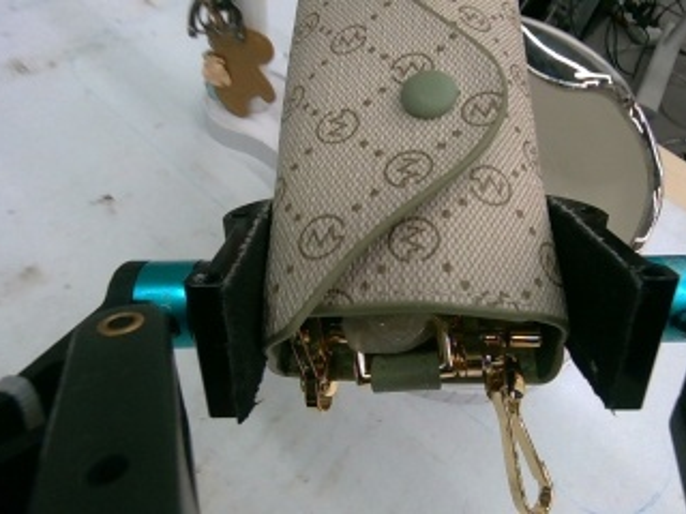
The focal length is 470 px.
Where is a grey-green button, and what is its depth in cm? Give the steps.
Position in the image: (429, 97)
Edges: (409, 113), (447, 75)
Size in the image = √((447 − 409)² + (113 − 75)²) = 54 px
True size ≈ 1.1 cm
Depth = focal length × true size ÷ size in the image = 470 × 1.1 ÷ 54 = 9.6 cm
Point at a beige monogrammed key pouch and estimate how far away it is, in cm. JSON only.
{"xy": [412, 183], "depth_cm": 8.9}
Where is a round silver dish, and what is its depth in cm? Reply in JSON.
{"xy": [582, 118], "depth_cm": 17.2}
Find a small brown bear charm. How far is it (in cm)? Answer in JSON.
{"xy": [236, 76], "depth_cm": 24.4}
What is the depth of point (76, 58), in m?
0.291
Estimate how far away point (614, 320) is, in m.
0.081
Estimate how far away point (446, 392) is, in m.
0.211
